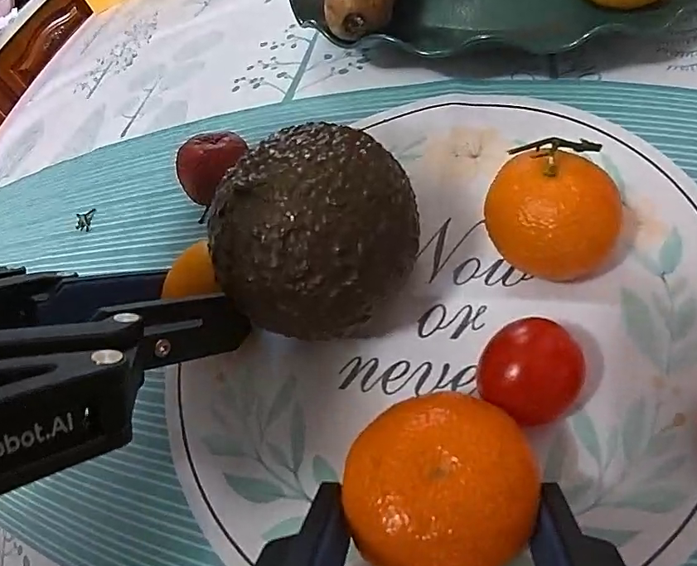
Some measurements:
What's the depth to the cherry tomato at pixel 530,370 in mm? A rough figure will do. Answer in JSON.
=> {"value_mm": 114}
Compute the depth of the spot at 568,16 in camera coordinates. [mm] A rough figure will do. Answer in JSON.
=> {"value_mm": 206}
How far off is the large mandarin at pixel 438,489 from whoever took this picture in mm? A rough figure will do. Answer in JSON.
=> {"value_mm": 94}
Tell me how much more distant the spot at 334,370 is than the stem at pixel 550,163. [mm] A rough figure will do. Answer in JSON.
=> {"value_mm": 30}
Based on this photo, what's the distance between the cherry tomato at pixel 530,370 and the spot at 474,552 in mm? A rough figure will do. Answer in JSON.
=> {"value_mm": 46}
Which is closest to the camera between the spot at 474,552 and the spot at 306,18? Answer in JSON.
=> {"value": "spot at 474,552"}
